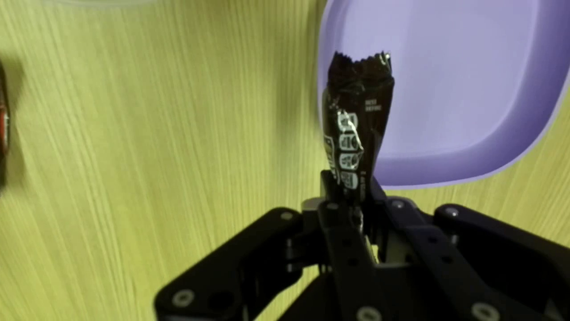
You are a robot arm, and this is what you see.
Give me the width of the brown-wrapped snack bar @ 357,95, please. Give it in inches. 1.0 in
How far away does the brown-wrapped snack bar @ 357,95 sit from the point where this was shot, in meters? 0.127 m
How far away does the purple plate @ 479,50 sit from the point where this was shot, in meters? 0.254 m
